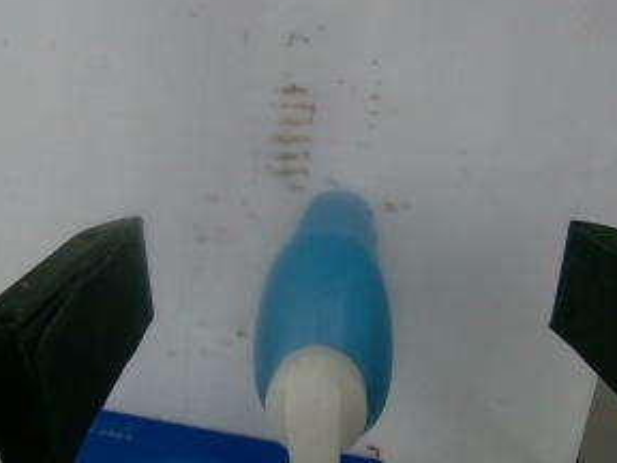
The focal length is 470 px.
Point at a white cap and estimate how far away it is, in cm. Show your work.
Position in the image: (315, 393)
Opposite edges: (266, 405), (365, 405)
Apparent span = 365 − 266 = 99 px
Physical span ≈ 3.1 cm
Distance from the camera = focal length × physical span ÷ apparent span = 470 × 3.1 ÷ 99 = 14.7 cm
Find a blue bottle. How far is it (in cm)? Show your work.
Position in the image: (324, 326)
Opposite edges: (258, 326), (390, 326)
Apparent span = 390 − 258 = 132 px
Physical span ≈ 4.9 cm
Distance from the camera = focal length × physical span ÷ apparent span = 470 × 4.9 ÷ 132 = 17.4 cm
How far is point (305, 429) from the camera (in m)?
0.14
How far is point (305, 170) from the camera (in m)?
0.32
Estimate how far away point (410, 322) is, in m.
0.33
